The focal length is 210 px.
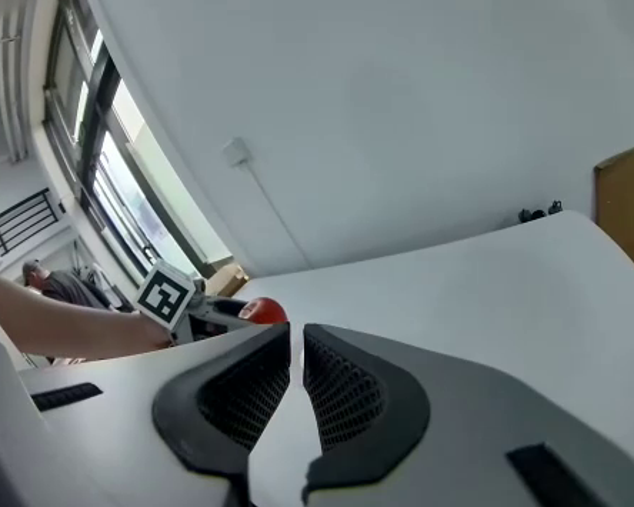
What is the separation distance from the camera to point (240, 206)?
2.666ft

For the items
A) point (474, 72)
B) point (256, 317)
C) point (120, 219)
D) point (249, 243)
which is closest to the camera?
point (256, 317)

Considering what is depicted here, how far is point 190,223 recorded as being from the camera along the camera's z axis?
152.1cm

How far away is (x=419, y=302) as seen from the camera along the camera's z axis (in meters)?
0.411

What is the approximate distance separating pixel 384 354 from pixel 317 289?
564mm

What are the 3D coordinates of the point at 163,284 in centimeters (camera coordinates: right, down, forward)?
(-18.7, 4.5, 23.3)

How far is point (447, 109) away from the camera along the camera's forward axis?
1.360 feet

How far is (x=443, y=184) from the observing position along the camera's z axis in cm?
52.9

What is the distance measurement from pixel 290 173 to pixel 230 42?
0.472 meters

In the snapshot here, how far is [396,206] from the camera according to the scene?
61.3 cm

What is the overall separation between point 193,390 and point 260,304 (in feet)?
0.879

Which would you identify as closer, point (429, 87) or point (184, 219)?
point (429, 87)

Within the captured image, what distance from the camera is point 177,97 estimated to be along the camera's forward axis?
0.597 meters

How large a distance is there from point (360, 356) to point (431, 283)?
0.413m

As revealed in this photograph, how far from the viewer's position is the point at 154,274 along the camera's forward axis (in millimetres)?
230

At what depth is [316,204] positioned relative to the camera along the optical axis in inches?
27.65

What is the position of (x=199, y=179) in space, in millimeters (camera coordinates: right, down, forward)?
(-496, -302, 794)

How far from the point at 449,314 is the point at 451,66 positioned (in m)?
0.536

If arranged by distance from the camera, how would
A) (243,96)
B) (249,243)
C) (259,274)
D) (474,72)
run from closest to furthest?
(474,72)
(243,96)
(249,243)
(259,274)

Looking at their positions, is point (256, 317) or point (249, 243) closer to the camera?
point (256, 317)

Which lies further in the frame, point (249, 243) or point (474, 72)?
point (249, 243)

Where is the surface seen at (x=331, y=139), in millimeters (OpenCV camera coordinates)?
(47, -319, 555)

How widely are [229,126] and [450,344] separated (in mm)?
828
